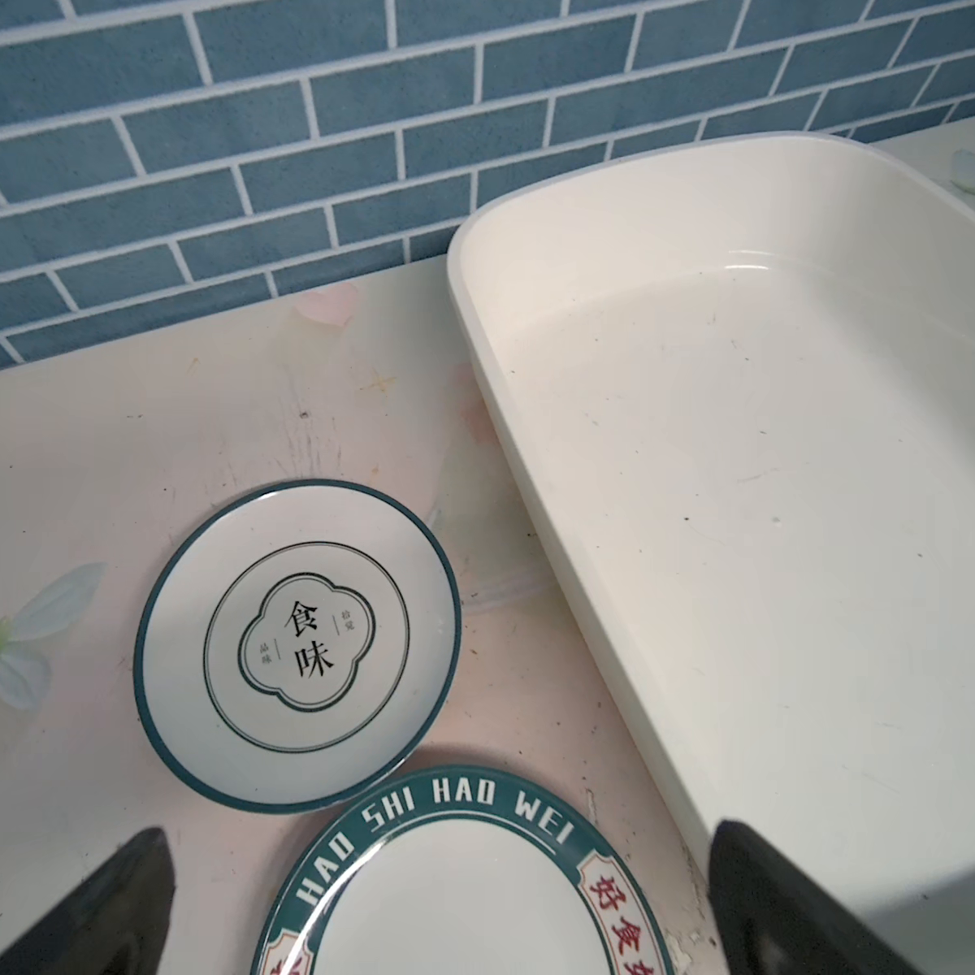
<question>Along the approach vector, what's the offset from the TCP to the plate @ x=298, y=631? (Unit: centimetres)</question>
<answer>19.9</answer>
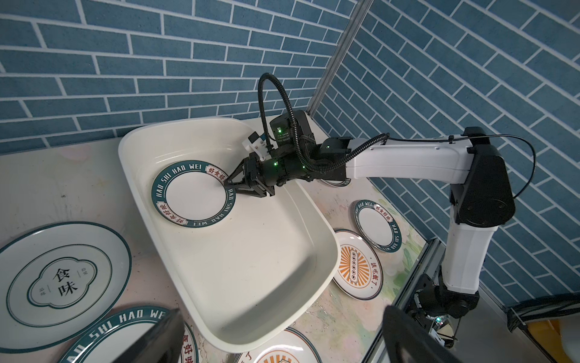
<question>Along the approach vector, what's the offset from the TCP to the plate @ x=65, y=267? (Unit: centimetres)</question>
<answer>19.3</answer>
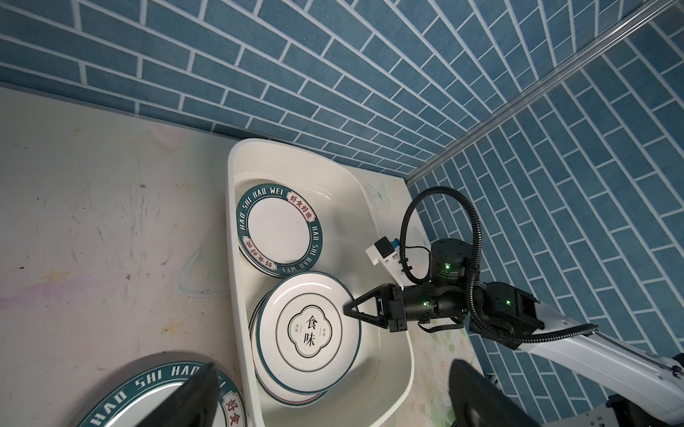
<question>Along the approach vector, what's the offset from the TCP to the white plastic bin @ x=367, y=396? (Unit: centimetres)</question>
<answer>20.3</answer>
